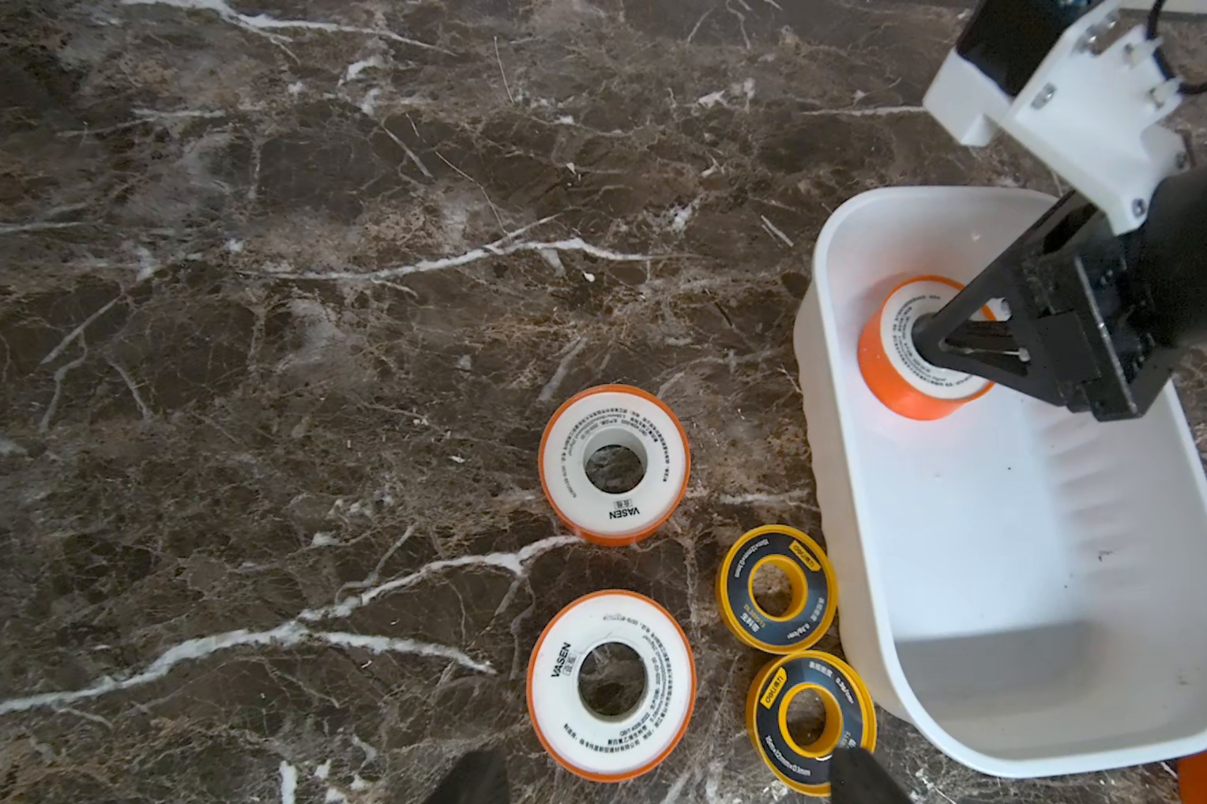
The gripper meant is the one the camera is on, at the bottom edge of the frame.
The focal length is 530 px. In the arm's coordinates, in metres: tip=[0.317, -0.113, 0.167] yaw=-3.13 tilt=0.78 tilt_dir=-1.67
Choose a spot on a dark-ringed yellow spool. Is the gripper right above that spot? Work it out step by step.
Dark-ringed yellow spool: pixel (811, 723)
Going straight down, the gripper lands at: (628, 704)
Offset right in the image ≈ 0.087 m
Offset up in the image ≈ -0.011 m
Image right, in the arm's axes = (cos(yaw), sin(yaw)) = (cos(-3.13), sin(-3.13)) = (-1.000, -0.012)
Image up, in the arm's axes = (-sin(yaw), cos(yaw)) = (0.012, -1.000)
Move = offset right · image right + offset up · image up = 0.087 · (-1.000, -0.012) + (-0.011) · (0.012, -1.000) = (-0.087, 0.010) m
Target = tip + move = (0.317, -0.113) + (-0.087, 0.010) = (0.230, -0.103) m
Length of the move = √((-0.087)² + 0.010²) = 0.088 m
Lined up (within 0.02 m)? 0.088 ≥ 0.02, so no
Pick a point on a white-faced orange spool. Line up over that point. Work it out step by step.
White-faced orange spool: pixel (612, 684)
Going straight down, the gripper lands at: (628, 704)
Offset right in the image ≈ -0.007 m
Offset up in the image ≈ 0.007 m
Image right, in the arm's axes = (cos(yaw), sin(yaw)) = (cos(-3.13), sin(-3.13)) = (-1.000, -0.012)
Image up, in the arm's axes = (-sin(yaw), cos(yaw)) = (0.012, -1.000)
Move = offset right · image right + offset up · image up = -0.007 · (-1.000, -0.012) + 0.007 · (0.012, -1.000) = (0.007, -0.007) m
Target = tip + move = (0.317, -0.113) + (0.007, -0.007) = (0.324, -0.120) m
Length of the move = √(0.007² + (-0.007)²) = 0.010 m
Lined up to begin with (within 0.02 m)? 0.010 < 0.02, so yes
